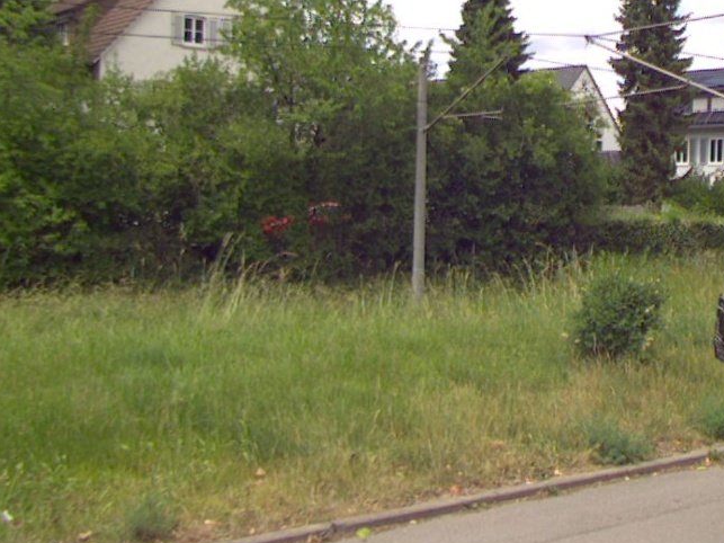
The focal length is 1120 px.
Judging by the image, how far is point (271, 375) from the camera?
7.53 metres

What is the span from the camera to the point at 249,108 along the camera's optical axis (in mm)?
31608

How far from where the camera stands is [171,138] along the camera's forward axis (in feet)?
100

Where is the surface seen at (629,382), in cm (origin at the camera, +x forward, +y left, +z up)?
(771, -188, -75)

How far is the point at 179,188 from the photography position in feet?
100

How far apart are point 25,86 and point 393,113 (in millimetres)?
9665

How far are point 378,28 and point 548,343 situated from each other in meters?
24.3

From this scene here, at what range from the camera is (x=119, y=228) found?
31.0 meters

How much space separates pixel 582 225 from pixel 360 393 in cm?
3220

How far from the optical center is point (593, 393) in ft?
25.1

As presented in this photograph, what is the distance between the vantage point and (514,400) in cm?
728

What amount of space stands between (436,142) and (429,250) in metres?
3.34

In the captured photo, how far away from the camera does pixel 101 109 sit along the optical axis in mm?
28974

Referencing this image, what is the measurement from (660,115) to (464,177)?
69.8ft

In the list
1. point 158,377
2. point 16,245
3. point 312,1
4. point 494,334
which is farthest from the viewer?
point 312,1

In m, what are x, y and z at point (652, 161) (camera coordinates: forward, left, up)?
(52.14, -13.84, 5.04)

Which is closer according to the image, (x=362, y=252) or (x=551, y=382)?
(x=551, y=382)

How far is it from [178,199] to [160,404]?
24.8 m

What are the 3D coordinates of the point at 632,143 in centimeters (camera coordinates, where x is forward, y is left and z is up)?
(5208, -1287, 583)

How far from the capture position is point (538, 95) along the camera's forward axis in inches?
1353

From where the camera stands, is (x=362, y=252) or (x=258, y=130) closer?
(x=258, y=130)

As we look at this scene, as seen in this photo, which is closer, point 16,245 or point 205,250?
point 16,245

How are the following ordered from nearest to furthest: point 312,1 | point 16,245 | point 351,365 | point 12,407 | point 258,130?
point 12,407, point 351,365, point 16,245, point 258,130, point 312,1
